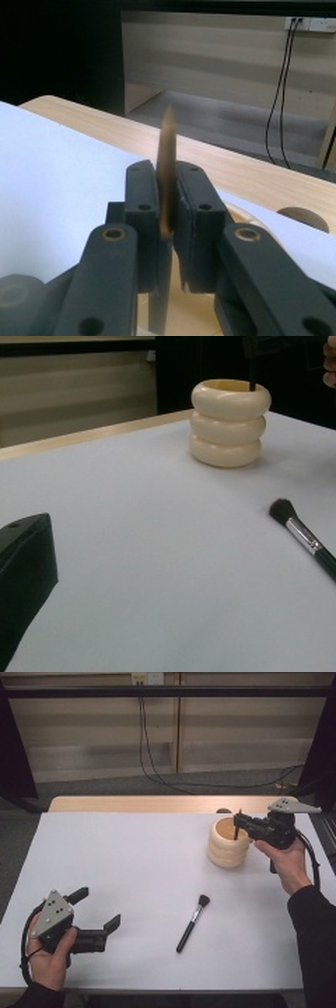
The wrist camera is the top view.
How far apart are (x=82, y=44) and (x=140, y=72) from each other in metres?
0.516

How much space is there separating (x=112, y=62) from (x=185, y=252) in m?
1.334

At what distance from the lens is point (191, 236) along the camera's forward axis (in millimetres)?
78

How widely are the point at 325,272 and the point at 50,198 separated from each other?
0.265m

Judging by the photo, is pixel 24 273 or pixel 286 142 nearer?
pixel 24 273

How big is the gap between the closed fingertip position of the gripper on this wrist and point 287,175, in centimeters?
30.6

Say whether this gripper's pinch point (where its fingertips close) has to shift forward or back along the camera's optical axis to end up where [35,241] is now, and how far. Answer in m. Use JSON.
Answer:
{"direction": "forward", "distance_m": 0.161}

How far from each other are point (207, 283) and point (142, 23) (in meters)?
1.655

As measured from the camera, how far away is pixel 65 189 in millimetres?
335

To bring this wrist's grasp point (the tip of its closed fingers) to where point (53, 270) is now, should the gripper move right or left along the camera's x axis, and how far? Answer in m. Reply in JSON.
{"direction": "left", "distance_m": 0.094}

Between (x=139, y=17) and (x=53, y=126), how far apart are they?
1.285 meters

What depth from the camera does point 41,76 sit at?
3.835ft

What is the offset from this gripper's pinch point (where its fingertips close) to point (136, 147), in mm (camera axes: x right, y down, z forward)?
(-44, -36, 331)

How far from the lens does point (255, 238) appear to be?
71 mm

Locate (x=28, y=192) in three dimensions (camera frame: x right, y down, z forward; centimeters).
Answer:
(-15.9, 2.8, 33.2)

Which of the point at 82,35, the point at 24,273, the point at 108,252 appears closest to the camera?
the point at 108,252

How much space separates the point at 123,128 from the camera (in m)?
0.494

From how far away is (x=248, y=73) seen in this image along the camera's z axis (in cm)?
138.5

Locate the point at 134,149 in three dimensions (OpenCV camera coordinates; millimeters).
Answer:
(-49, -28, 440)

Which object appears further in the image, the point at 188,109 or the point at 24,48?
the point at 188,109

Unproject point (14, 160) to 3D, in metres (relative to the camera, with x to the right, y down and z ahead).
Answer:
(-0.206, -0.010, 0.387)

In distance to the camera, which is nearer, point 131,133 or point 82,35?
point 131,133

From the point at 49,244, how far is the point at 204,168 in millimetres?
212

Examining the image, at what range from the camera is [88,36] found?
1.214 meters

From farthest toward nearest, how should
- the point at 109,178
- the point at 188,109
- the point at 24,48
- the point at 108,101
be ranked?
the point at 188,109
the point at 108,101
the point at 24,48
the point at 109,178

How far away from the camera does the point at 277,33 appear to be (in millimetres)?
1243

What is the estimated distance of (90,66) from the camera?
4.207 feet
